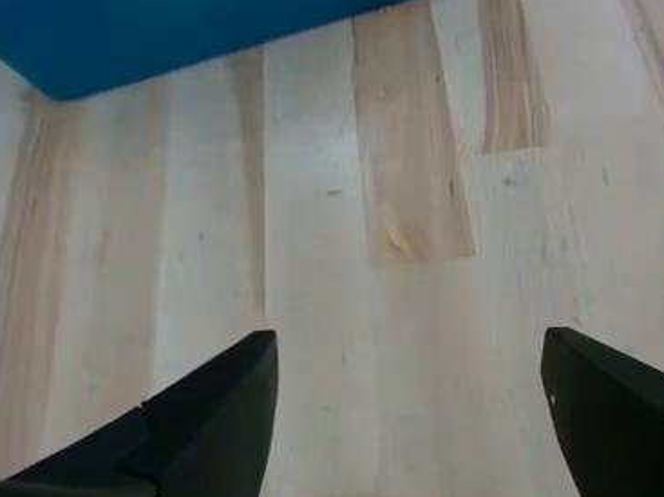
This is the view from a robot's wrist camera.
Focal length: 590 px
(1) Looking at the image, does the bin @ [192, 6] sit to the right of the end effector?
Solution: No
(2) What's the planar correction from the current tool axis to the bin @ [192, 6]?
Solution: Shift 9.0 cm to the left and 7.2 cm up.
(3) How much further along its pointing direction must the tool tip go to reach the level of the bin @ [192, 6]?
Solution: Close to 19.1 cm.
